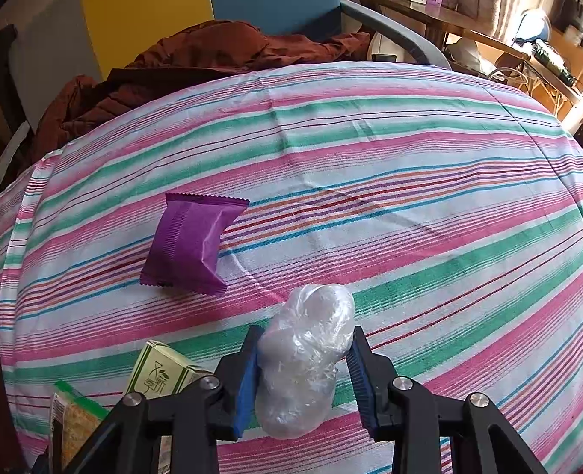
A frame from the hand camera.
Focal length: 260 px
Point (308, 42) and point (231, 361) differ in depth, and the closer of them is point (231, 361).
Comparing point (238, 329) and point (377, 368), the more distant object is point (238, 329).
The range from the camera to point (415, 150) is 199 millimeters.
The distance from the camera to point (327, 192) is 182 millimeters.
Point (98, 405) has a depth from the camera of 110 millimeters.
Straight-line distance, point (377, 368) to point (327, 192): 127 millimeters.
